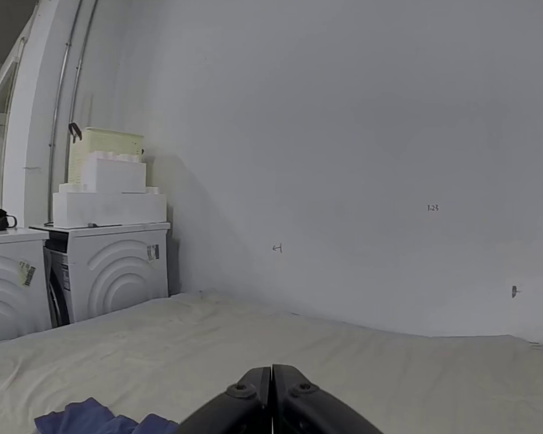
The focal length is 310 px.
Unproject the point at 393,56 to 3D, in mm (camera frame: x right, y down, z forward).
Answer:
(486, -659, 1073)

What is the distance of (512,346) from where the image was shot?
2.478ft

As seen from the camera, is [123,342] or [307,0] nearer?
[123,342]

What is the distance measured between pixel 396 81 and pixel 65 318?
1.678 meters

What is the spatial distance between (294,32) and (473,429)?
5.260ft

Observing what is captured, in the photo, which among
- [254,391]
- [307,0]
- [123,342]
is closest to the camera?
[254,391]

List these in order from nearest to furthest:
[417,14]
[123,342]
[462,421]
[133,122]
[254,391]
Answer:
[254,391] → [462,421] → [123,342] → [417,14] → [133,122]

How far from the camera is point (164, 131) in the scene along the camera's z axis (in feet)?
5.735

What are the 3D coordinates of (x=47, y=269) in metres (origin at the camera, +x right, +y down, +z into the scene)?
(-0.898, 0.197, 1.000)

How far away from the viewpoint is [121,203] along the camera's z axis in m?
1.341

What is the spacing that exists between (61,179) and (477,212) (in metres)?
2.312

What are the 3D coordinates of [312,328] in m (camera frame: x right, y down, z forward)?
(0.147, 0.401, 1.045)

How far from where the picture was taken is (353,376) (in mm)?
696

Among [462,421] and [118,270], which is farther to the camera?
[118,270]

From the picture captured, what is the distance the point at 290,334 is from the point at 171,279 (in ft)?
3.217

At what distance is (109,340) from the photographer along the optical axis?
0.836 metres

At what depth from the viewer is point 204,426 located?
0.064 meters

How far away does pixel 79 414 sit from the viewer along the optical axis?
0.460 metres

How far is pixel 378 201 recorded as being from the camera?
112.4 centimetres

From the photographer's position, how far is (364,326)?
3.736 ft

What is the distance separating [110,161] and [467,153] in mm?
1484

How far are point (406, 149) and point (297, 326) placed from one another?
0.776 m

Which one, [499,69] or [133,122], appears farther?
[133,122]
